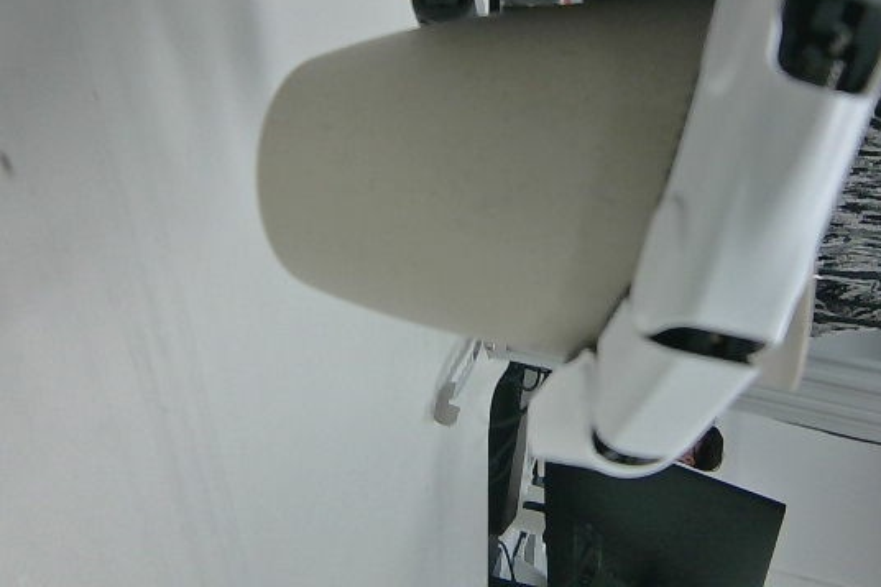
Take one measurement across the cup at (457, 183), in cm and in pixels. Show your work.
True size ≈ 5.7 cm
Edges: (421, 322), (501, 18)
Apparent size = √((501 - 421)² + (322 - 18)²) = 314 px
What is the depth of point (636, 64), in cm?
11.2
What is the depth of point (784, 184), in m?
0.083
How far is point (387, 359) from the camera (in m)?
0.474
